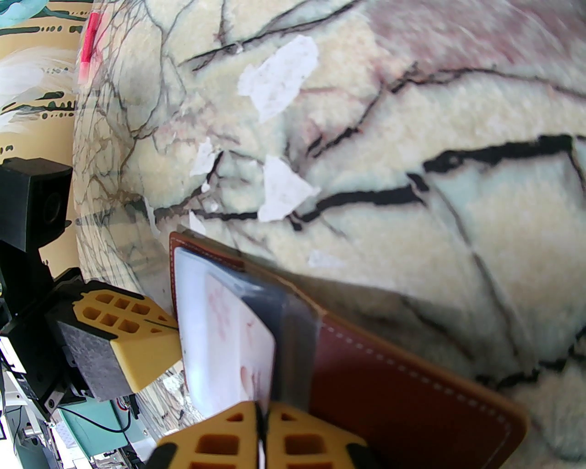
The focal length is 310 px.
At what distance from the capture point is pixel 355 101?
6.8 cm

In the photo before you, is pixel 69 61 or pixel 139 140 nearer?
pixel 139 140

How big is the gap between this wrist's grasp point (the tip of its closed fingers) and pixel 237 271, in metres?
0.044

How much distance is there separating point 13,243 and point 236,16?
0.493ft

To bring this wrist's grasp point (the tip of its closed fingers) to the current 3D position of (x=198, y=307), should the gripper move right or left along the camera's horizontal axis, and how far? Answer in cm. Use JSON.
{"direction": "left", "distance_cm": 3.1}

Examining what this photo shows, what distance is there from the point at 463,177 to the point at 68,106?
28.44 inches

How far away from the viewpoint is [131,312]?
0.154m

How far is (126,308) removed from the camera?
156 mm

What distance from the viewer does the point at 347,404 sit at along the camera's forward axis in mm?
69

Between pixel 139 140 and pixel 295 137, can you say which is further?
pixel 139 140

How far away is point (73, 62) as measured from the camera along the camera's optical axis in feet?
1.620

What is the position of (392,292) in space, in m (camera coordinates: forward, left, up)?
(0.068, -0.031, -0.013)

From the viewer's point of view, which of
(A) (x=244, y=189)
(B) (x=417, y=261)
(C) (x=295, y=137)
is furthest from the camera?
(A) (x=244, y=189)

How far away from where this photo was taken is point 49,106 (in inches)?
19.40

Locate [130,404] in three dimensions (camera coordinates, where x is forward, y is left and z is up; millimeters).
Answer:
(363, 195, -244)

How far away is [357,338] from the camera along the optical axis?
72mm

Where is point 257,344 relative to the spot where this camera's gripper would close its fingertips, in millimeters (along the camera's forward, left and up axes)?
(2, 4, 15)

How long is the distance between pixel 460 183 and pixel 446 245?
0.044 ft

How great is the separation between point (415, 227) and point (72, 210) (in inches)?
27.77

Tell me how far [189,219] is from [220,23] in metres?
0.090

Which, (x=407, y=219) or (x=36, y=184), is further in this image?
(x=36, y=184)

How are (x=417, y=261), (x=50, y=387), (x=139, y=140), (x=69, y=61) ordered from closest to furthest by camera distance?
(x=417, y=261) → (x=50, y=387) → (x=139, y=140) → (x=69, y=61)

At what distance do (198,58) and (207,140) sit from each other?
0.041 metres

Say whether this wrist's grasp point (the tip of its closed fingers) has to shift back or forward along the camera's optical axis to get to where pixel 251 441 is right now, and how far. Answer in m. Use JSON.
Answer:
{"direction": "back", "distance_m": 0.028}

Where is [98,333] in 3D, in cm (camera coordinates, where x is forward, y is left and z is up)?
(12.8, 8.1, -4.7)

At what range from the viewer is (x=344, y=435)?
0.062 meters

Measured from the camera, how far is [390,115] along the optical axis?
2.42 inches
